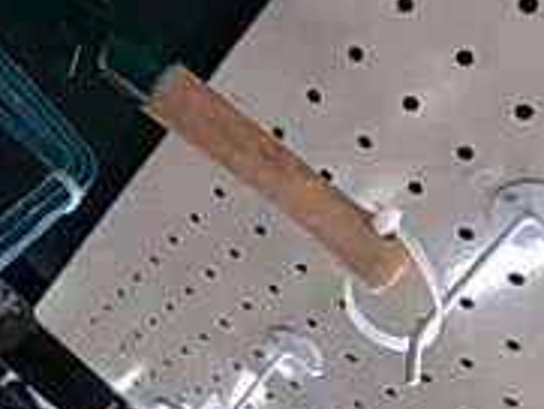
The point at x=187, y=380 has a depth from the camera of 48 cm.
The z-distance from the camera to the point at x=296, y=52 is 26 cm.
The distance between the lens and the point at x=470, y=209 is 27 cm.
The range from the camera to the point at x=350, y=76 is 26 cm.
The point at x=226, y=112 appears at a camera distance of 19 cm.
